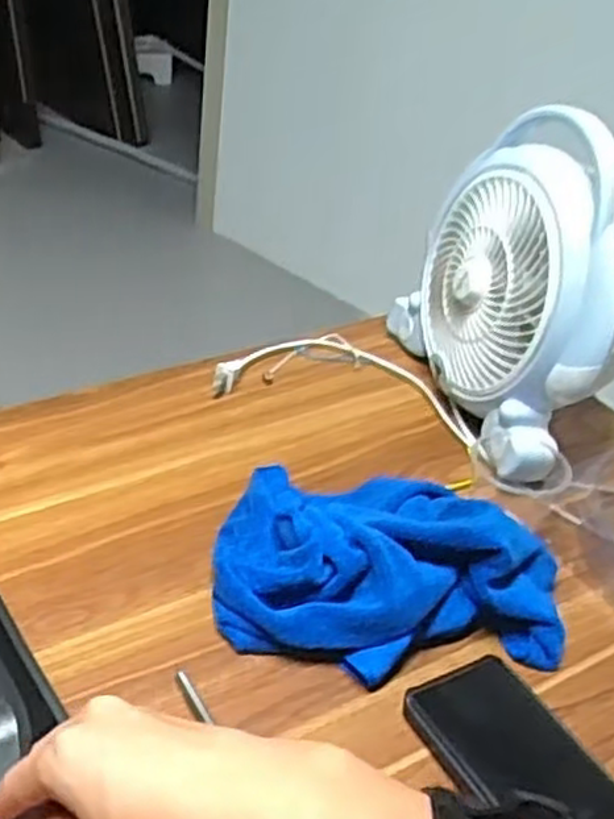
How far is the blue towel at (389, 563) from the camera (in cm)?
61.6
